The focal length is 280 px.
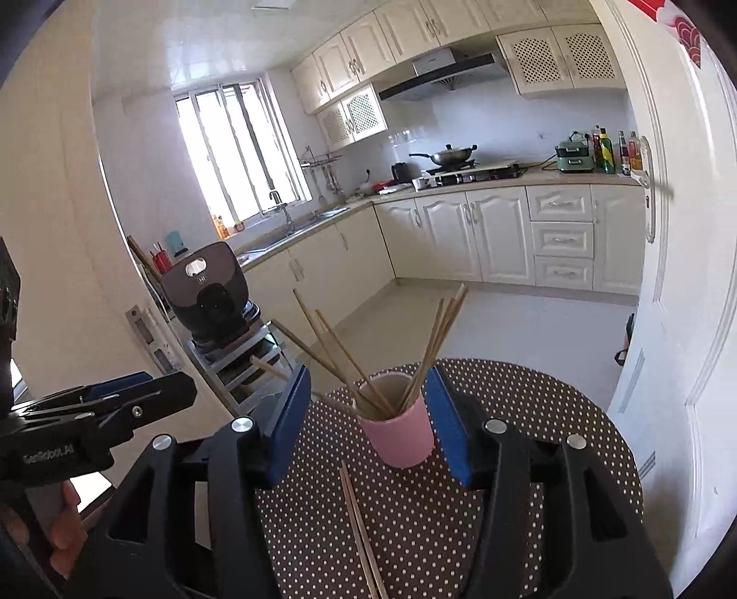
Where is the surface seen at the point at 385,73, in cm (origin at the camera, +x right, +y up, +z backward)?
(13.3, 171.0, -164.2)

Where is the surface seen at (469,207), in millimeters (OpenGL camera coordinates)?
(653, 598, -1682)

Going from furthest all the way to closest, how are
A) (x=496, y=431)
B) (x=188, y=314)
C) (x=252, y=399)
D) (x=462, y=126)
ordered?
1. (x=462, y=126)
2. (x=252, y=399)
3. (x=188, y=314)
4. (x=496, y=431)

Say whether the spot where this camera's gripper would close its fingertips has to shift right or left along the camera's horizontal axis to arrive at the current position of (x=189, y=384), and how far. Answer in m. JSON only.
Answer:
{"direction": "left", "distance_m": 0.093}

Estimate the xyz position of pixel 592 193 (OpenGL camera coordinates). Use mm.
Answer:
(1205, 575, -1088)

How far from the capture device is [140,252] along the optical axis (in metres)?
1.126

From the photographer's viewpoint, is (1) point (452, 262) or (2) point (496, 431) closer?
(2) point (496, 431)

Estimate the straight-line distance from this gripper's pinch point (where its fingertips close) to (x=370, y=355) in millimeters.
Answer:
1607

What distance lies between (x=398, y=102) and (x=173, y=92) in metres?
1.921

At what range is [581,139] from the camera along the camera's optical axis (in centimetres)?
126.1

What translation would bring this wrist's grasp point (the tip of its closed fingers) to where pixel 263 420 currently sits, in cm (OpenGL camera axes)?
(-3.6, -0.3, 4.5)

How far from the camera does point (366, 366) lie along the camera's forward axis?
5.325 feet

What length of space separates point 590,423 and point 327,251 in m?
1.820

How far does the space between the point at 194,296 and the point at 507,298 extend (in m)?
1.764

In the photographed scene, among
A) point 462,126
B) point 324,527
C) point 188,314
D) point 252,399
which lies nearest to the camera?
point 324,527

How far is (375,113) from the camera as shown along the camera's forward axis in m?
1.967

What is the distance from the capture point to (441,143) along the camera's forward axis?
2.042m

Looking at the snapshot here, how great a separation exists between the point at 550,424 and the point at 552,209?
1470mm

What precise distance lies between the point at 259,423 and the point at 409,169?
2626 mm

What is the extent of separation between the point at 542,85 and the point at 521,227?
0.955 meters

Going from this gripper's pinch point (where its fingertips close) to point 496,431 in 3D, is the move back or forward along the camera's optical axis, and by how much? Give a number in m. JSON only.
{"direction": "back", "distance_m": 0.057}

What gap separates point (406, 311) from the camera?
6.661ft

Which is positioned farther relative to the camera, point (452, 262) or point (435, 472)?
point (452, 262)

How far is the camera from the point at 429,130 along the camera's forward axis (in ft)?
6.693

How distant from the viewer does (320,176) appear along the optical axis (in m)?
2.483

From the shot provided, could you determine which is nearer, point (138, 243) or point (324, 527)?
point (324, 527)

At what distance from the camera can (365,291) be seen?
2.215 metres
